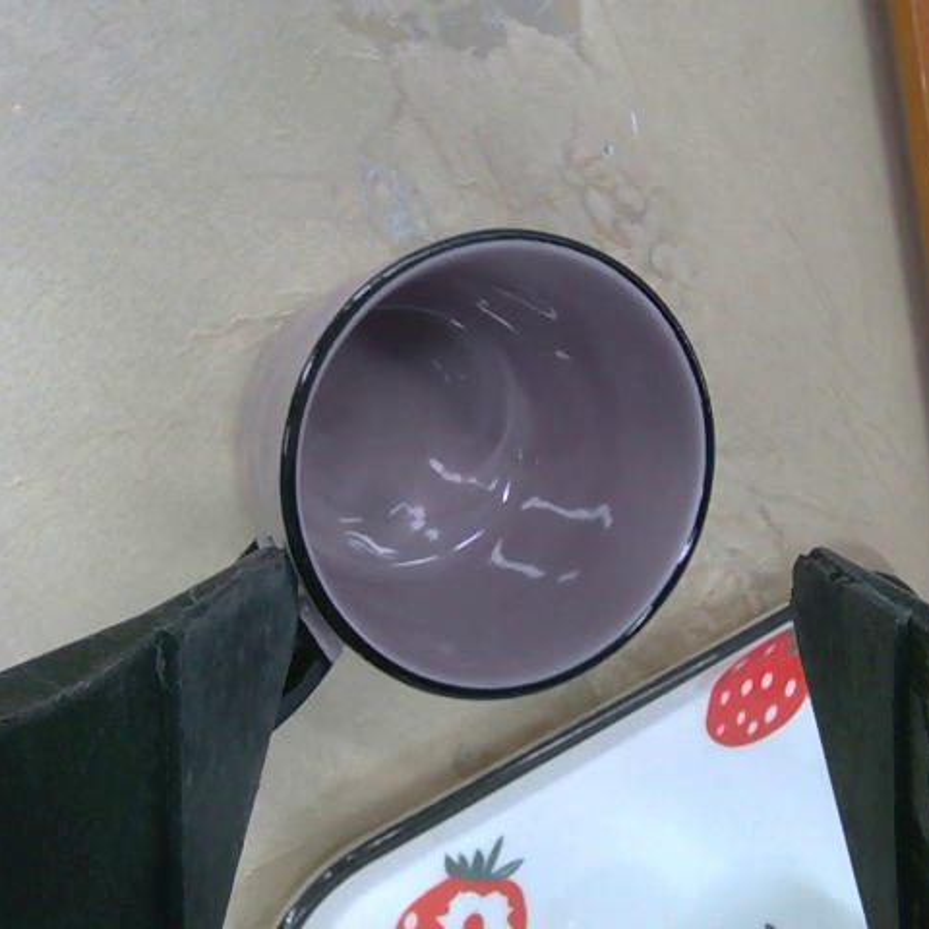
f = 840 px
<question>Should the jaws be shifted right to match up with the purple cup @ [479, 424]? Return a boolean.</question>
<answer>False</answer>
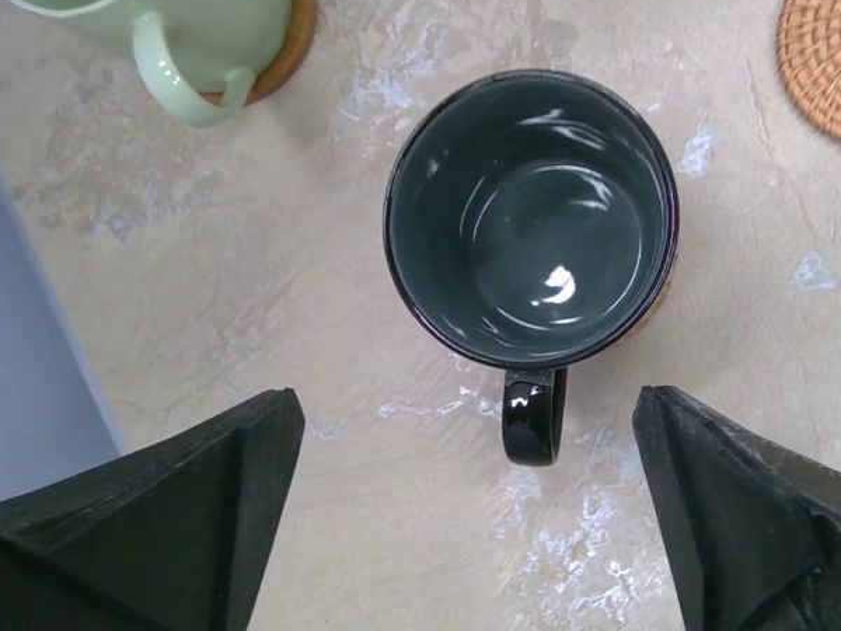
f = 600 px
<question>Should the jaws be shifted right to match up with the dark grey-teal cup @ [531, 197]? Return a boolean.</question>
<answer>True</answer>
